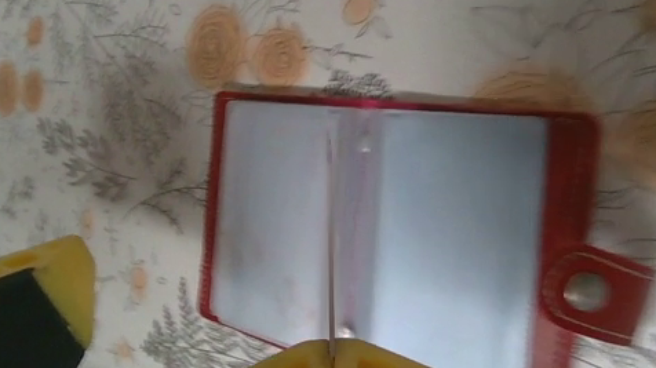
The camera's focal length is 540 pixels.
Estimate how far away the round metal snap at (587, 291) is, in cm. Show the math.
Real size: about 1.0 cm
Edge pixels: (566, 288), (608, 295)
Size in the image = sqrt((608 - 566)^2 + (295 - 288)^2) = 43 px
Depth = focal length * real size / size in the image = 540 * 1.0 / 43 = 12.6 cm
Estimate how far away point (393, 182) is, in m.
0.197
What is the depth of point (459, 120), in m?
0.182
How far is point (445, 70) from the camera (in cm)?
18.5
